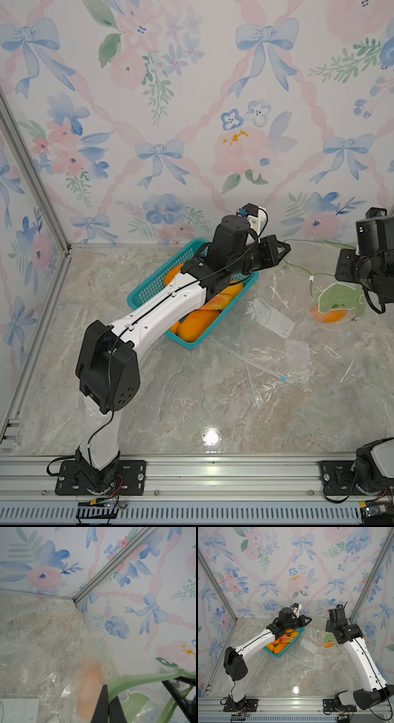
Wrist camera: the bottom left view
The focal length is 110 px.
Estimate the distance between the camera and pixel <189, 682>.
=> About 0.154 metres.
From the camera, how far is pixel <45, 678>?
=> About 0.380 metres from the camera.
What depth does the camera see pixel <106, 629> at?
=> Close to 0.645 metres.
Which of pixel <37, 538> or pixel <26, 575> is the shorter distance from the camera?
=> Pixel <37, 538>.
which is nearer, pixel <28, 691> or pixel <191, 636>
=> That's pixel <28, 691>.
